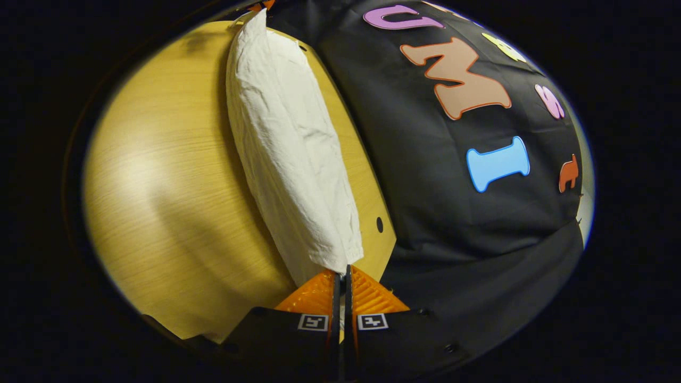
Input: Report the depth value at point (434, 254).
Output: 63.2 cm
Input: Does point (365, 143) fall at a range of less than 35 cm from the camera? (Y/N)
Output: N
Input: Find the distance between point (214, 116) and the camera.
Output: 14.1 cm
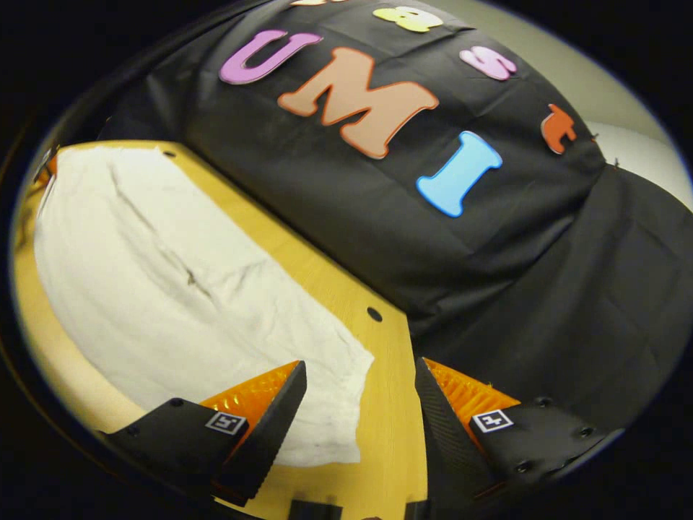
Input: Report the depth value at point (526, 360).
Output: 59.2 cm
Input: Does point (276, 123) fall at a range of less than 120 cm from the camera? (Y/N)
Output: Y
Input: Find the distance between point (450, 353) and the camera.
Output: 75.4 cm
